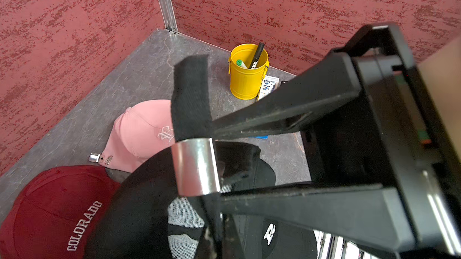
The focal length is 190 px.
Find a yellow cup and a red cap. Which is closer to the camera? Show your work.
Yellow cup: at (245, 78), depth ≈ 48.9 cm
Red cap: at (59, 207), depth ≈ 31.7 cm
Depths: 31.7 < 48.9
Closer to the camera: red cap
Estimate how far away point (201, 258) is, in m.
0.067
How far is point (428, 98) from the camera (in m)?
0.082
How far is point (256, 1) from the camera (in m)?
0.550
